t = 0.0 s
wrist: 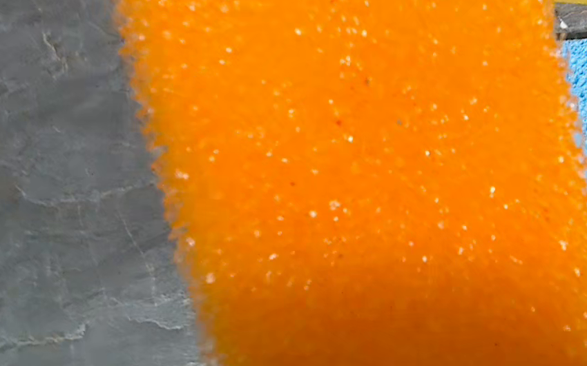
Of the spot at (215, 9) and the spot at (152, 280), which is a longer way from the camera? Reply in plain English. That's the spot at (152, 280).
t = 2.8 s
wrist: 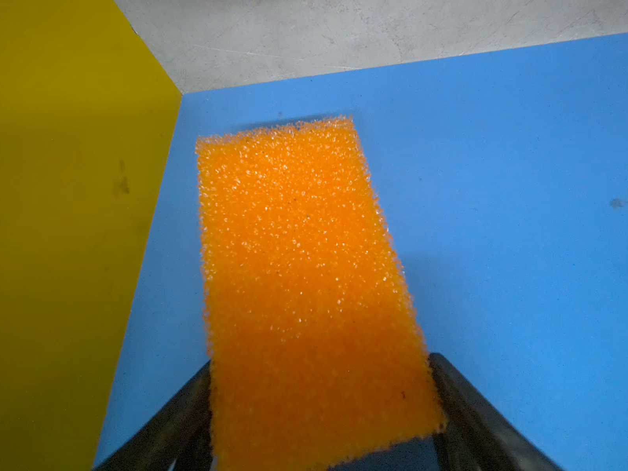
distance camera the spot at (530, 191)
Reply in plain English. About 11.2 centimeters.
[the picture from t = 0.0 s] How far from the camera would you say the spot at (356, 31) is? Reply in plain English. Maybe 7.2 centimeters.
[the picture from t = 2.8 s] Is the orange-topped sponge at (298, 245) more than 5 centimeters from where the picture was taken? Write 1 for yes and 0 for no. 1
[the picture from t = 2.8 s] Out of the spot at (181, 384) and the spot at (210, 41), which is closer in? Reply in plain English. Closer: the spot at (181, 384)
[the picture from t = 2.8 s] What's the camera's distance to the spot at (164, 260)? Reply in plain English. Somewhere near 13.3 centimeters.
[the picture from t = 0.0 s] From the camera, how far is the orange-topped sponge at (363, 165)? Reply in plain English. 7.4 centimeters.
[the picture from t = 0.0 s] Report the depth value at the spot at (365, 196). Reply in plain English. Estimated at 7.5 centimeters.
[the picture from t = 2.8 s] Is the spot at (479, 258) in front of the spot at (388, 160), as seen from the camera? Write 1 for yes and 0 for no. 1
